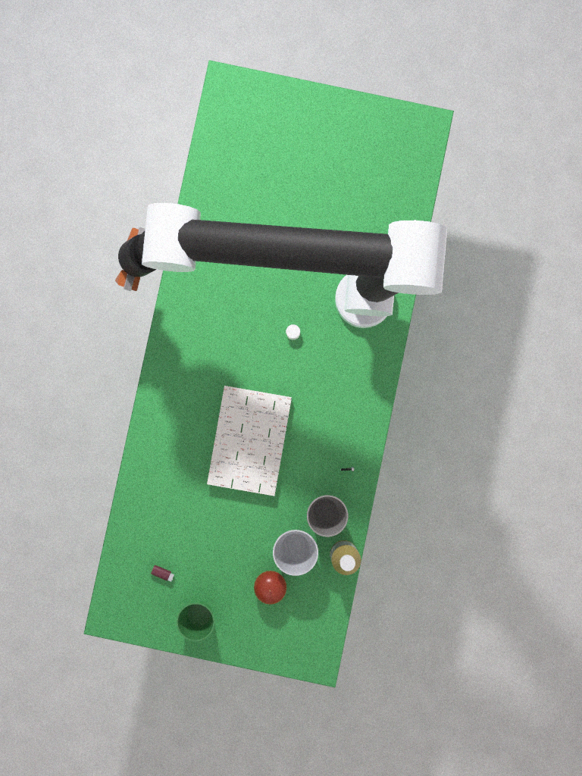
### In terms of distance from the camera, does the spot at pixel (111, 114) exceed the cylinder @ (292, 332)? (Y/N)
Y

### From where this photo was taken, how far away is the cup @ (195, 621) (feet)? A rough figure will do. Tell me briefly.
Maybe 6 ft.

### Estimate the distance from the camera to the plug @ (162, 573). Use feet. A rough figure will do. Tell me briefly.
About 6 ft from the camera.

